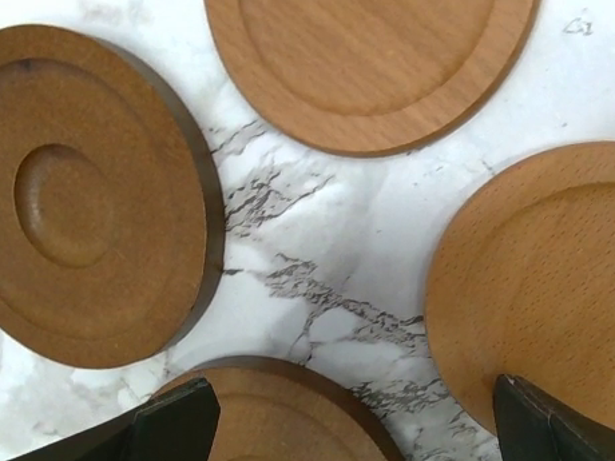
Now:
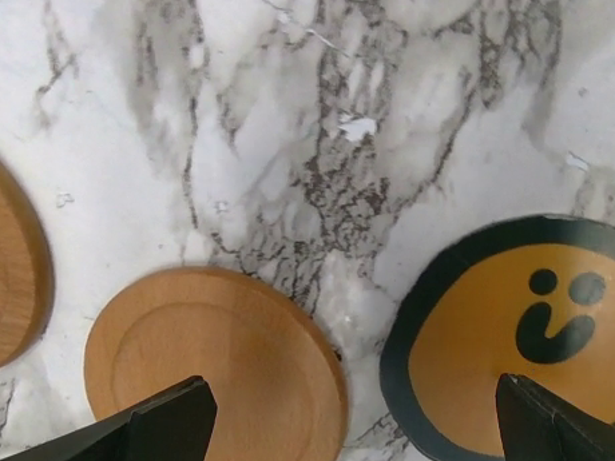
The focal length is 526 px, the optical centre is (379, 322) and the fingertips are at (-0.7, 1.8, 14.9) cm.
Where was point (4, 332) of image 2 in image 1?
[396, 123]
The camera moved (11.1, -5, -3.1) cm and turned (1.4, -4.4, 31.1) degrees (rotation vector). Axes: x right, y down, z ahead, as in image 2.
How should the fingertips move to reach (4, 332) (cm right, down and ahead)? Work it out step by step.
Same point in image 1: (396, 123)
Lens distortion: small
Corrected for the turn = (396, 123) rotated by (-1.4, 4.4, -31.1) degrees = (333, 146)
Parallax in x = 333 - 4 = 329 px
Pixels from centre = 333 - 379 = -46 px
Depth = (focal length * move right - pixels from centre * move ahead) / parallax = (526 * 11.1 - (-46) * (-3.1)) / 329 = (5838.6 - 142.6) / 329 = 5696 / 329 = 17.3 cm
Right of the camera: about -12.5 cm
Down from the camera: about 0.3 cm
Offset = (right, down, depth) - fingertips = (-12.5, 0.3, 17.3) - (-0.7, 1.8, 14.9) = (-11.8, -1.5, 2.4) cm
Between the fingers? no
